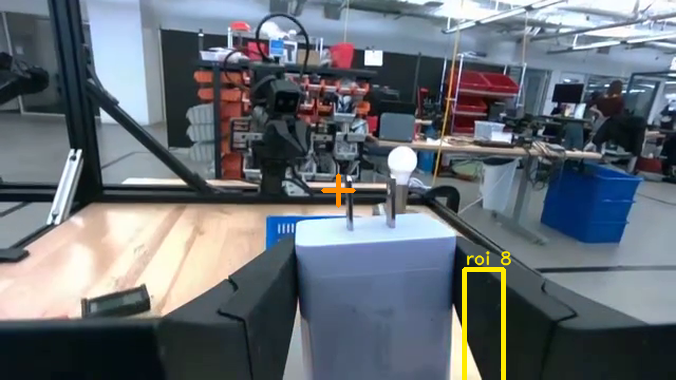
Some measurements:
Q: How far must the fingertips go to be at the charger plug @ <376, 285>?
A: 17 mm.
